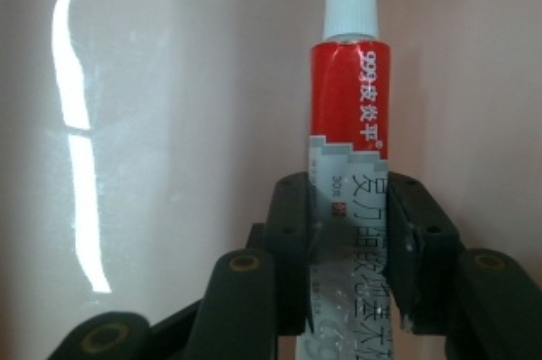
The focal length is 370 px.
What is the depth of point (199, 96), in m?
0.147
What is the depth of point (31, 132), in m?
0.131
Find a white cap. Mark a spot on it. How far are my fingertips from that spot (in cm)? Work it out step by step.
Where the fingertips would meet: pixel (342, 204), depth ≈ 11.4 cm
White cap: pixel (352, 21), depth ≈ 9.2 cm
Ahead = object depth - fingertip depth = 9.2 - 11.4 = -2.2 cm
Right of the fingertips ≈ 0.1 cm
Down from the fingertips ≈ -4.7 cm
Distance = √(ahead² + right² + down²) = √((-2.2)² + 0.1² + (-4.7)²) = 5.2 cm
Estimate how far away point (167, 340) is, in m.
0.064
